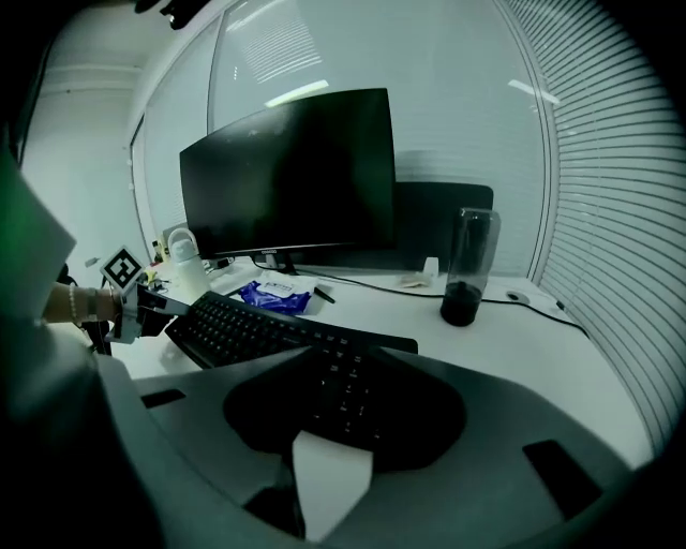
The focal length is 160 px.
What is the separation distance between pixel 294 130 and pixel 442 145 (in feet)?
1.250

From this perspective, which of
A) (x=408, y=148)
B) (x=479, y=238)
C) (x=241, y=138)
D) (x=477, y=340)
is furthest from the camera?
(x=408, y=148)

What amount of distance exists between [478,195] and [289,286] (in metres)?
0.514

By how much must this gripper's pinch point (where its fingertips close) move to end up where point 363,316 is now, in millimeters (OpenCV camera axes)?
(46, 40, 205)

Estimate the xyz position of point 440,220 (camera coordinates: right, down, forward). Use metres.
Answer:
(0.245, -0.127, 0.369)

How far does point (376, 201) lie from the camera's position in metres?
0.324

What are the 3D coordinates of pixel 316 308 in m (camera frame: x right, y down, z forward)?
(-0.060, 0.083, 0.345)

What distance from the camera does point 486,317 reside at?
0.258 meters

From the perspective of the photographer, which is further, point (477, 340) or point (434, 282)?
point (434, 282)

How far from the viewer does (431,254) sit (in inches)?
16.25

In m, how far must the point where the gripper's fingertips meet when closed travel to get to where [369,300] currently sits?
0.258

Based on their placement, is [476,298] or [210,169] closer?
[476,298]

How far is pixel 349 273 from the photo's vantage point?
481 mm

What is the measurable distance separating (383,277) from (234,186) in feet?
1.530

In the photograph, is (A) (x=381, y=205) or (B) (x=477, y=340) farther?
(A) (x=381, y=205)

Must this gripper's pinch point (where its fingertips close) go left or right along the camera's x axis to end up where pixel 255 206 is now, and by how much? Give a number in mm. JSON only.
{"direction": "left", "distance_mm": 210}

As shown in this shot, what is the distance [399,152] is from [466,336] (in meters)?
0.473

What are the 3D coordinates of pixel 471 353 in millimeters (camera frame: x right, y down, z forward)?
(201, 132, 201)

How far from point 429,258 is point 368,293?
0.202m

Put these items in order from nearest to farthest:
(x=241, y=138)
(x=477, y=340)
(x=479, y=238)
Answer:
(x=479, y=238)
(x=477, y=340)
(x=241, y=138)

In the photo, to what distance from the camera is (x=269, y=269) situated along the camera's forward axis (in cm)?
57.0

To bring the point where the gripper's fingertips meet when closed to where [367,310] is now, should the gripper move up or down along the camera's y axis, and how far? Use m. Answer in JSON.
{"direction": "down", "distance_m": 0.030}

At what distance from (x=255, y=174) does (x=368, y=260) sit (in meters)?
0.378

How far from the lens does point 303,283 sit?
0.376 meters

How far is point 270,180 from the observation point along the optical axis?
0.327 metres

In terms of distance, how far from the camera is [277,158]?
0.307 meters

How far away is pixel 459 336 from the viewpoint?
0.774ft
